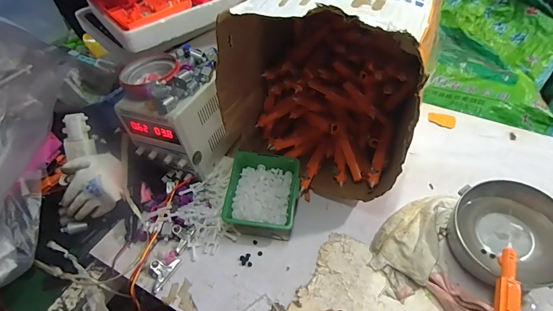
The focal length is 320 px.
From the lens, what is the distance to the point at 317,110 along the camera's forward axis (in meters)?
0.61

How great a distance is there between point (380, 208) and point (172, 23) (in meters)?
0.50

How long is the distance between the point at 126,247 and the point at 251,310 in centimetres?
21.7

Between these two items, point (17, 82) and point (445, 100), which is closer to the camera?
point (17, 82)

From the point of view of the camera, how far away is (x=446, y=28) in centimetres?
92.4

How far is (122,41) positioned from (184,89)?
0.20 m

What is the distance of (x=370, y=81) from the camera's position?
575mm

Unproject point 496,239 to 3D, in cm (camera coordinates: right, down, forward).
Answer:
(31.4, 11.9, 46.1)

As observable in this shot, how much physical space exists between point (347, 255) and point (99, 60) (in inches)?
29.29

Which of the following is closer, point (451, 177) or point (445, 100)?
point (451, 177)

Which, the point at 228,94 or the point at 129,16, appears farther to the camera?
the point at 129,16

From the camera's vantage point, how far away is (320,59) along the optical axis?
0.60 m

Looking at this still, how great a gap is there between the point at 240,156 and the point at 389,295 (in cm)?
30.5

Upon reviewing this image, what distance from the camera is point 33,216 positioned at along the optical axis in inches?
20.91

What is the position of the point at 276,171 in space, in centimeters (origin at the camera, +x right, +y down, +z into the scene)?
(0.0, 2.8, 55.2)

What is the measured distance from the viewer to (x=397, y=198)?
0.55m

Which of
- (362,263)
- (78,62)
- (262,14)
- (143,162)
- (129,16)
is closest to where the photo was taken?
(262,14)

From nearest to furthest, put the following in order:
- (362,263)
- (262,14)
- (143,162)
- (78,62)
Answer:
(262,14) < (362,263) < (143,162) < (78,62)

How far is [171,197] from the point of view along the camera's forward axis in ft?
1.76

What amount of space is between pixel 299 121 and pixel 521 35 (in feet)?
2.47

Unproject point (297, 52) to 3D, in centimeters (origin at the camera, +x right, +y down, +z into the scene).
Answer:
(3.9, -19.5, 60.9)

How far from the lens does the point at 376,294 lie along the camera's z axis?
1.480 feet

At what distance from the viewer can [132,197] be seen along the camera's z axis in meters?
0.52
